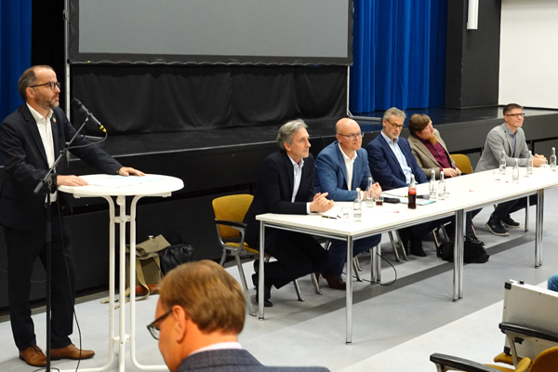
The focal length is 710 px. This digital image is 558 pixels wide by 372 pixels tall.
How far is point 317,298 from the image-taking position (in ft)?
15.2

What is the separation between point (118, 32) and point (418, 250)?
10.1ft

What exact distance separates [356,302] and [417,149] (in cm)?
177

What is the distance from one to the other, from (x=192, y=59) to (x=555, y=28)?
6283 mm

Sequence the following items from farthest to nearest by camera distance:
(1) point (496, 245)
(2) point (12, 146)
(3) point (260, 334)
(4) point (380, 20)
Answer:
(4) point (380, 20) > (1) point (496, 245) > (3) point (260, 334) > (2) point (12, 146)

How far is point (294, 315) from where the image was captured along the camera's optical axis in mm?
4309

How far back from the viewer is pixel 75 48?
567 centimetres

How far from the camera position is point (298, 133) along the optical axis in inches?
169

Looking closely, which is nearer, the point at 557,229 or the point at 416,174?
the point at 416,174

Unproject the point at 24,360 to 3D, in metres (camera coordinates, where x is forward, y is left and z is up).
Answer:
(3.57, 1.28, -0.88)

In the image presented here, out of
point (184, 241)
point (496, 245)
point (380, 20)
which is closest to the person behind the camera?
point (184, 241)

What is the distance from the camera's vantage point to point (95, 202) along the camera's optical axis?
4.58 meters

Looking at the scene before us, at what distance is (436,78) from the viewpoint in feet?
34.7

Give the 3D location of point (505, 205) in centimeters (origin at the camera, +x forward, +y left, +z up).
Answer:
(643, -205, -18)

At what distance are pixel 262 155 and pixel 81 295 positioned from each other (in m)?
1.83

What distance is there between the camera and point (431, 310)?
442 centimetres

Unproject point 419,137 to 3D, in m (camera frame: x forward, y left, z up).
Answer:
(5.94, -1.18, 0.41)

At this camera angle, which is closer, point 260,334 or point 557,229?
point 260,334

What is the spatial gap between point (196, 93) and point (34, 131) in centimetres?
354

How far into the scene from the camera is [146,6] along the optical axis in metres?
6.12

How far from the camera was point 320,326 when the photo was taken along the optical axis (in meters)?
4.11

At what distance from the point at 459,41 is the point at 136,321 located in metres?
7.65
